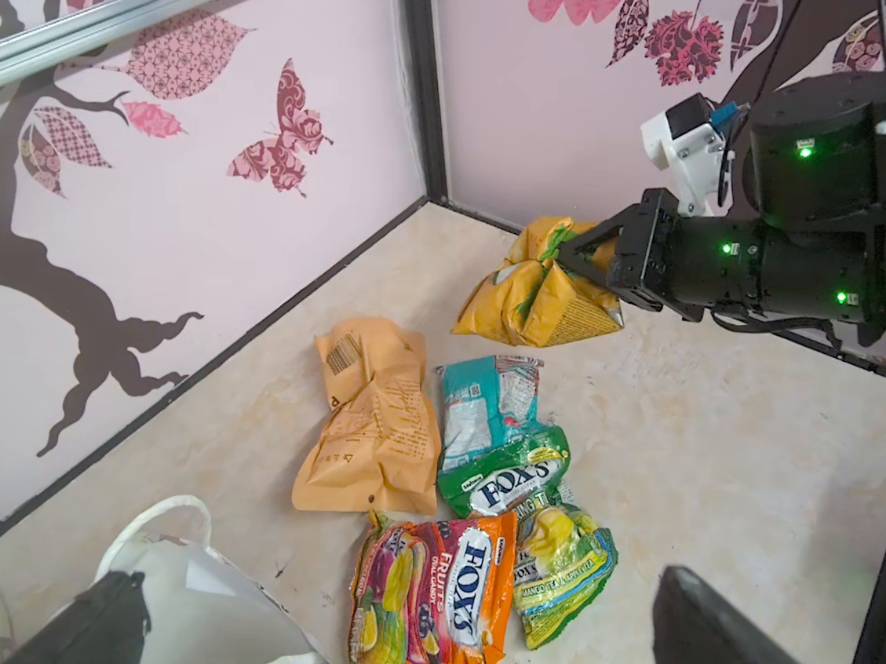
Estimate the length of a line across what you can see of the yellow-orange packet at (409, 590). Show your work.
Physical size: about 14.2 cm
Edge pixels: (352, 587), (512, 597)
Size in pixels = sqrt((512 - 352)^2 + (597 - 587)^2) = 160 px
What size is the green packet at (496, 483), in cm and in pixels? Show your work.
Physical size: about 12.9 cm
Edge pixels: (449, 506), (570, 450)
Size in pixels = sqrt((570 - 449)^2 + (506 - 450)^2) = 133 px
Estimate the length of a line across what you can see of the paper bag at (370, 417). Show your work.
Physical size: about 21.1 cm
Edge pixels: (363, 510), (378, 318)
Size in pixels = sqrt((378 - 363)^2 + (510 - 318)^2) = 193 px
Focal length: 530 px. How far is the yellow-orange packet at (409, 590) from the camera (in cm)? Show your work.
Depth = focal length * physical size / size in pixels = 530 * 14.2 / 160 = 47.0 cm
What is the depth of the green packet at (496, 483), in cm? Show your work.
Depth = focal length * physical size / size in pixels = 530 * 12.9 / 133 = 51.4 cm
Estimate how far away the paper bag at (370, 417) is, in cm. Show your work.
Depth = focal length * physical size / size in pixels = 530 * 21.1 / 193 = 57.9 cm
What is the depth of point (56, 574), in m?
0.57
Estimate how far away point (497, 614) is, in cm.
44.2
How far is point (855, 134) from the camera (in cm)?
24.9
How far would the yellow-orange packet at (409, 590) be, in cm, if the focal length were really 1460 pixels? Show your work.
Depth = focal length * physical size / size in pixels = 1460 * 14.2 / 160 = 129.6 cm
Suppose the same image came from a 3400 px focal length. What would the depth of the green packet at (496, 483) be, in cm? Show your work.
Depth = focal length * physical size / size in pixels = 3400 * 12.9 / 133 = 329.8 cm
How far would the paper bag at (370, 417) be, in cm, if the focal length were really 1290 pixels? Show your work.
Depth = focal length * physical size / size in pixels = 1290 * 21.1 / 193 = 141.0 cm
